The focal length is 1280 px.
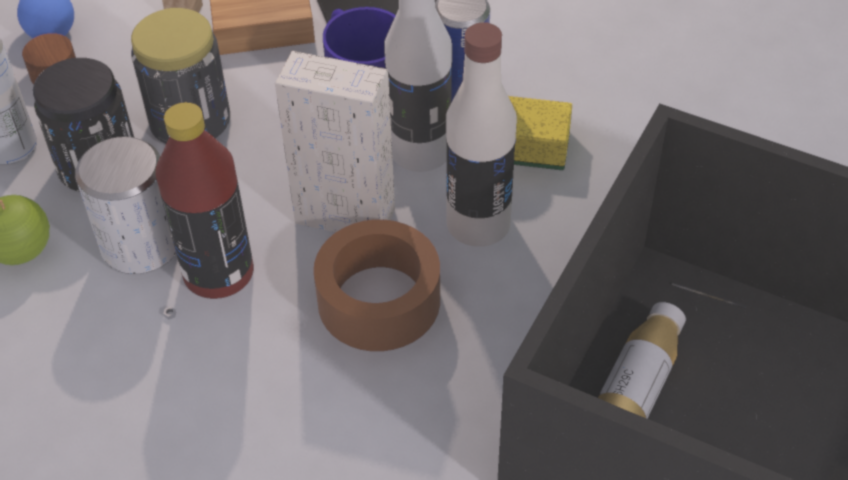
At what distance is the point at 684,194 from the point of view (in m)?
1.101

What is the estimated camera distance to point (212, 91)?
1.226 metres

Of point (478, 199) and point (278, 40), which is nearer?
point (478, 199)

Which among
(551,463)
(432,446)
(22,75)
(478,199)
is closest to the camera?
(551,463)

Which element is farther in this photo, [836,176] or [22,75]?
[22,75]

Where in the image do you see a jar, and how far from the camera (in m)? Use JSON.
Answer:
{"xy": [78, 111], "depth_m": 1.147}

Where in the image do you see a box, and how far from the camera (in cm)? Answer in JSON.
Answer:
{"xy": [336, 140], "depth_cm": 109.6}

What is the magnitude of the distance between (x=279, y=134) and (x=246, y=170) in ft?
0.184

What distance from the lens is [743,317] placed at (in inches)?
44.20

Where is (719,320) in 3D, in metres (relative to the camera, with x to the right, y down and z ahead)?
(0.258, 0.070, 1.121)

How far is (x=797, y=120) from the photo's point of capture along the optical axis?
1279mm

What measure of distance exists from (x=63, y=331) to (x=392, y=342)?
0.957 feet

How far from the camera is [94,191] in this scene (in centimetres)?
108.6

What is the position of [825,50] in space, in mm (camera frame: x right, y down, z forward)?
(421, -199, 1343)

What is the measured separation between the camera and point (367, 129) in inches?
42.26

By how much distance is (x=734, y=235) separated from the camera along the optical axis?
110.8 centimetres

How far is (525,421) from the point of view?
0.920 metres

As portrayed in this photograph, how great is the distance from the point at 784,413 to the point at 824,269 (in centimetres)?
12.8

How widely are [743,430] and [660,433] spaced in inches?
8.66
